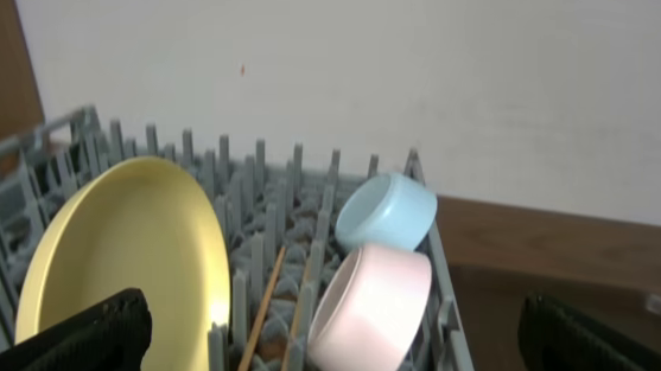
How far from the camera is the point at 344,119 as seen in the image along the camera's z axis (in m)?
0.599

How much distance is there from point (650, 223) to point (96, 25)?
36.71 inches

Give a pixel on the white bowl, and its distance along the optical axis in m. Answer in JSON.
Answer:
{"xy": [370, 312], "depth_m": 0.245}

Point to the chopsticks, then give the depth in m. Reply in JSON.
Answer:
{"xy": [259, 326], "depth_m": 0.348}

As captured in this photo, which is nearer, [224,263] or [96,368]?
[96,368]

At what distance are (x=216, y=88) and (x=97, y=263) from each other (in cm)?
42.6

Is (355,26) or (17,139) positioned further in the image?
(355,26)

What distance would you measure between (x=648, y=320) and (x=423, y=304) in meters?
0.354

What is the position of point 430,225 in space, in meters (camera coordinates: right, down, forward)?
(0.095, 0.039, 0.370)

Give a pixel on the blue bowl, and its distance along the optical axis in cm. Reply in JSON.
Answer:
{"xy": [387, 210], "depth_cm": 36.8}

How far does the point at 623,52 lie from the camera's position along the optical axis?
524mm

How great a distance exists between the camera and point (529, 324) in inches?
3.59

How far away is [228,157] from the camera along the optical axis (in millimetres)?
553

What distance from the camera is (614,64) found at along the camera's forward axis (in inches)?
20.91

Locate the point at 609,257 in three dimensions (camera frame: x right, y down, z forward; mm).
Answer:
(384, 100, 528)

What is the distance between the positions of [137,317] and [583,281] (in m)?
0.524

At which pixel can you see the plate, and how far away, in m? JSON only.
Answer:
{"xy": [126, 258], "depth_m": 0.245}

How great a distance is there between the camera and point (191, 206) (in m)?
0.309

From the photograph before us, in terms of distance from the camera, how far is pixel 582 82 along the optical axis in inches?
21.47

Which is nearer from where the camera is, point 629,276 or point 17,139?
point 17,139

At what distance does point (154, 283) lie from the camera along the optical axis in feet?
0.877
